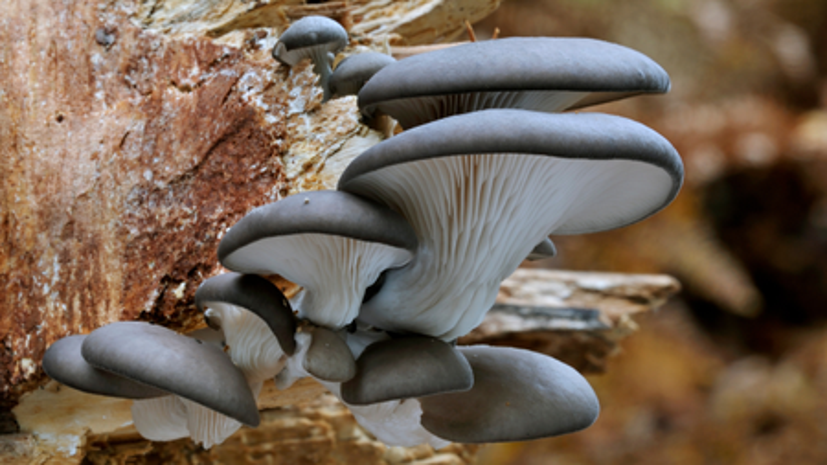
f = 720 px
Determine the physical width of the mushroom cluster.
approx. 148 mm

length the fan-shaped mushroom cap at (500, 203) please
approx. 107 mm

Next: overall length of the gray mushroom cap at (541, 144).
approx. 83 mm

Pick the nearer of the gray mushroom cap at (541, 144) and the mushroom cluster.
the gray mushroom cap

